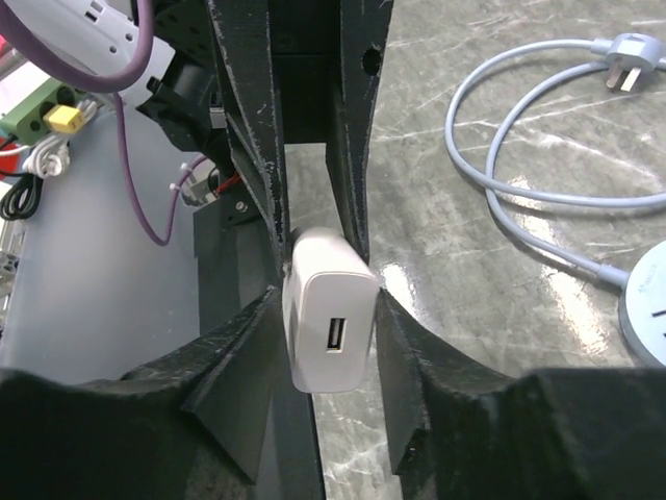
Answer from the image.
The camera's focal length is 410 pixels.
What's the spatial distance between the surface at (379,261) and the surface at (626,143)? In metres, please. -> 0.222 m
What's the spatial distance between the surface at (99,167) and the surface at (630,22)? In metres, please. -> 0.728 m
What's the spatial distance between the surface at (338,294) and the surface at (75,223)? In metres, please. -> 0.653 m
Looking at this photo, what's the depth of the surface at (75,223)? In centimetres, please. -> 63.6 cm
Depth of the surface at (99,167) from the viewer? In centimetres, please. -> 67.0 cm
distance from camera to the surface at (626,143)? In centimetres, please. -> 32.1 cm
